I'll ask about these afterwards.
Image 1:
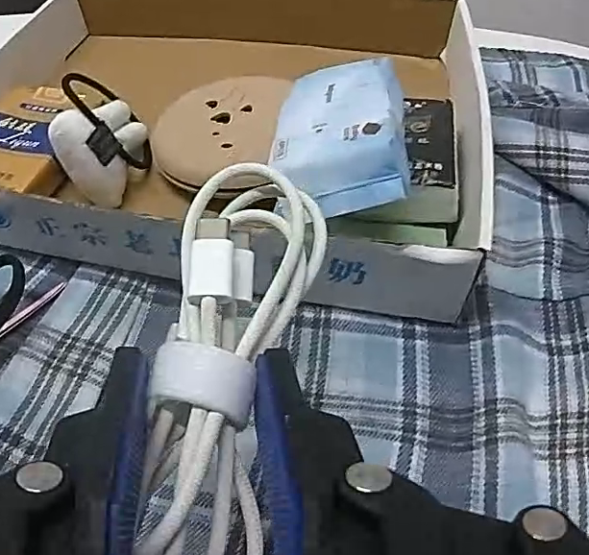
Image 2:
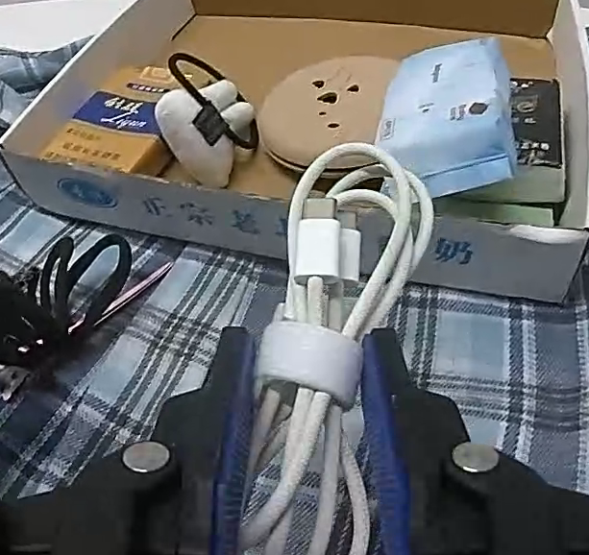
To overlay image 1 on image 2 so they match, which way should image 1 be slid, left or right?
Right.

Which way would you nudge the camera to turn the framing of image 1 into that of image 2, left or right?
Left.

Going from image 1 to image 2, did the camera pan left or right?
Left.

